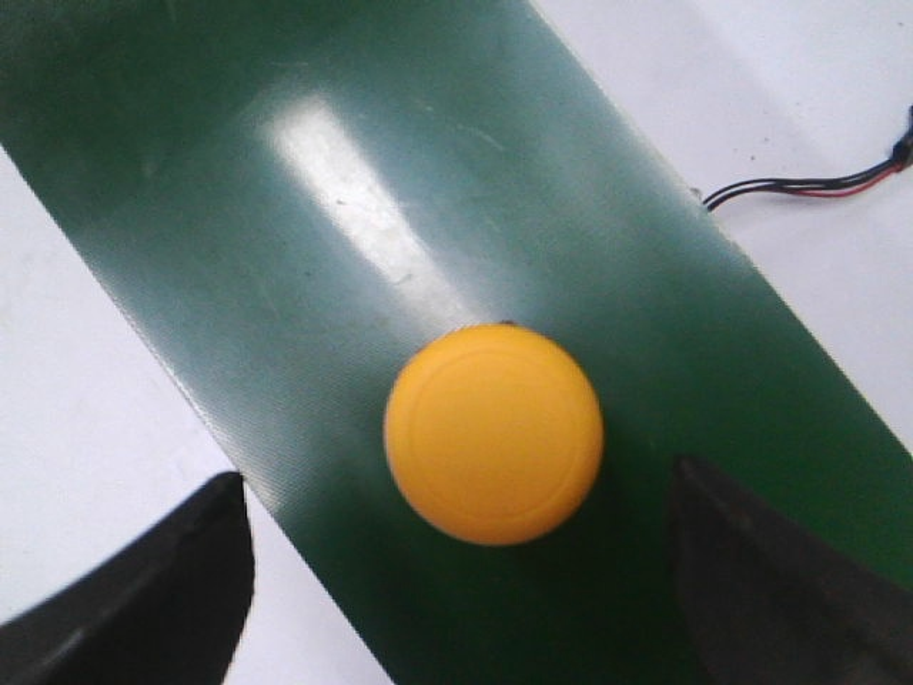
Where does the yellow button at (492,424) sit relative to the end effector, in its frame, along all three axes?
That's 4 mm right, 8 mm up and 18 mm forward.
